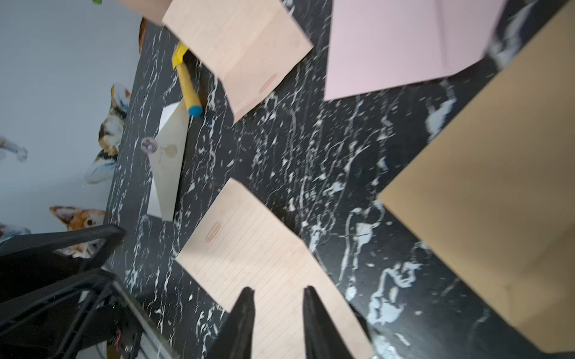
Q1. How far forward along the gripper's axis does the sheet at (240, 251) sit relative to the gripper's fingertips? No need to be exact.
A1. 0.13 m

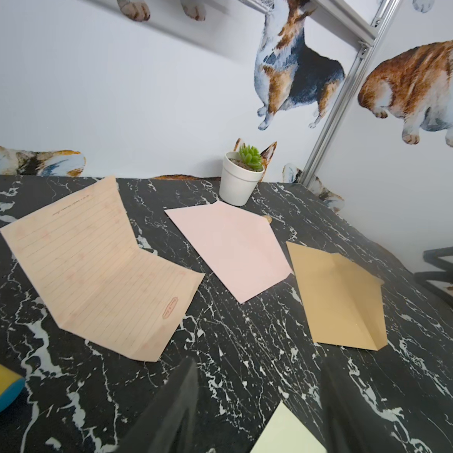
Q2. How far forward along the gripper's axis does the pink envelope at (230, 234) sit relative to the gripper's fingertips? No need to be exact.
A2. 0.36 m

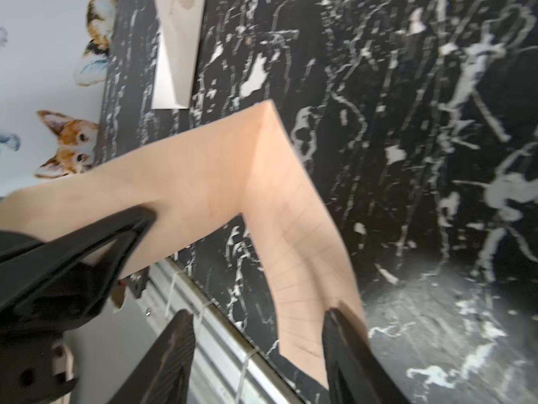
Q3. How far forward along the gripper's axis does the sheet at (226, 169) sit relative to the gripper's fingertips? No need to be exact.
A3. 0.06 m

